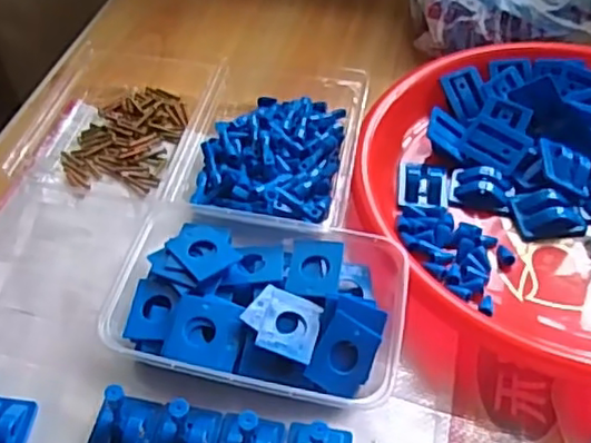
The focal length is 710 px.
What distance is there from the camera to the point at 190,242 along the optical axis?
1.452 ft

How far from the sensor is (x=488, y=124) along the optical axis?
1.751 ft

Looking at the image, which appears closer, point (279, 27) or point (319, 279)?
point (319, 279)

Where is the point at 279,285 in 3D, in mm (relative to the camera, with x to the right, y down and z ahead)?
(-10, 38, 426)

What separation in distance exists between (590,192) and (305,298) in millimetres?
226

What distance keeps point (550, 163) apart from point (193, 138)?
0.834 feet

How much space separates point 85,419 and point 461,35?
1.391ft

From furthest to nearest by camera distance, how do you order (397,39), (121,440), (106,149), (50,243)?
(397,39), (106,149), (50,243), (121,440)

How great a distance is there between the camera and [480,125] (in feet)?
1.75

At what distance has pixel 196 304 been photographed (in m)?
0.41

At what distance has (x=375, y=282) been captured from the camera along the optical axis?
43.7 centimetres

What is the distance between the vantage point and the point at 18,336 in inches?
16.94

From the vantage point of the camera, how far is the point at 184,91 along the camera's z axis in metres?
0.59

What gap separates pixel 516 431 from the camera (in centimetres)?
39.9

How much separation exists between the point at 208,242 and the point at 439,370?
0.16 m

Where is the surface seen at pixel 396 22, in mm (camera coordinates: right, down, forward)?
(95, -189, 668)

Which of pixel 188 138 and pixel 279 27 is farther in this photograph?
pixel 279 27

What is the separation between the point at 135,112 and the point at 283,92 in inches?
4.98

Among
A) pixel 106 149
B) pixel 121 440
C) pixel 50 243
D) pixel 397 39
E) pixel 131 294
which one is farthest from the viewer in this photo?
pixel 397 39

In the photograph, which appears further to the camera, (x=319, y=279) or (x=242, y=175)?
(x=242, y=175)

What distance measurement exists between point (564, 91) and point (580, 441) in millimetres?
274

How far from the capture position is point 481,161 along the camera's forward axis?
52.0 centimetres

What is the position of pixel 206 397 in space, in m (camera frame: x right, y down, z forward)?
(-0.051, 0.099, 0.404)
